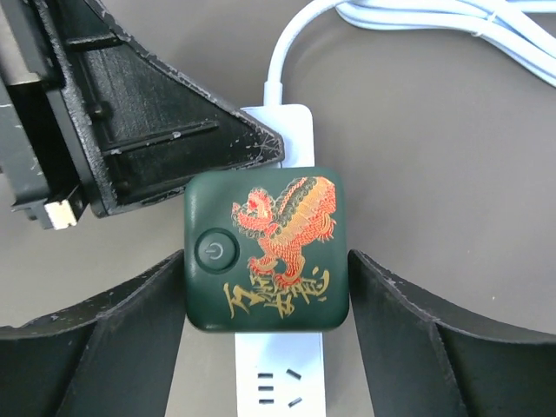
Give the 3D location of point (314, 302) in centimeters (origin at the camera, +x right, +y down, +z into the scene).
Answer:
(1.2, 2.9, 10.9)

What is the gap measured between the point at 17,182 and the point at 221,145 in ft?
0.244

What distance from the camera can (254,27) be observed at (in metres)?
0.209

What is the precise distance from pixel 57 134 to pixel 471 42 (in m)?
0.220

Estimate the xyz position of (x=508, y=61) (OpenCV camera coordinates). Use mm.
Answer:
(134, -87, 196)

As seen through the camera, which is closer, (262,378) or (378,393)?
(378,393)

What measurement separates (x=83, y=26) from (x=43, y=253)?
0.152 meters

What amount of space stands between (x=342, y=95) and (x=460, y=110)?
68 mm

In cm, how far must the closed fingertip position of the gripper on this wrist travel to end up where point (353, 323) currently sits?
7.7

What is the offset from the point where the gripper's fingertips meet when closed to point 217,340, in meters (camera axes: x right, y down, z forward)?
(-0.031, 0.055, 0.048)

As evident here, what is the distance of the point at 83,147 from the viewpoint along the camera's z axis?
11.8 centimetres

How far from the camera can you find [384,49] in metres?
0.202

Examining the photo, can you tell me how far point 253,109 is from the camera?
0.579 ft

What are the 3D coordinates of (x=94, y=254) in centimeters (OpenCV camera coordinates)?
(-11.2, 2.6, 20.7)

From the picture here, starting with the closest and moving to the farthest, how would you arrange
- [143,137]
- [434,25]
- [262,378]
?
[143,137], [262,378], [434,25]

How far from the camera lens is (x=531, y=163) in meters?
0.191

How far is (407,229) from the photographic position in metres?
0.194

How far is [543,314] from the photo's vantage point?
185mm

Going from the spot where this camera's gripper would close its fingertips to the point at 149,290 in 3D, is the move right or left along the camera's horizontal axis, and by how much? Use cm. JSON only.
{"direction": "left", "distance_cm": 3.4}

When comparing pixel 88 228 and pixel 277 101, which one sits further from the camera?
pixel 88 228

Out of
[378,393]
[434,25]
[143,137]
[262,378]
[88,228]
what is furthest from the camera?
[88,228]

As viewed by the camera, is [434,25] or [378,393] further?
[434,25]

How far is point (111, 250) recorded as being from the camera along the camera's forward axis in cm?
20.6

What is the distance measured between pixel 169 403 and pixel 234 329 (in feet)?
0.404

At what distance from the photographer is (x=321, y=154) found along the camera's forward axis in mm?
201

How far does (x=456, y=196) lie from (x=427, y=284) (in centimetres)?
5.3

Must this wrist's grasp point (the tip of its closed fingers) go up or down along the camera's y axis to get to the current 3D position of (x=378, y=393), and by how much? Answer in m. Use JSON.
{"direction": "down", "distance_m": 0.038}
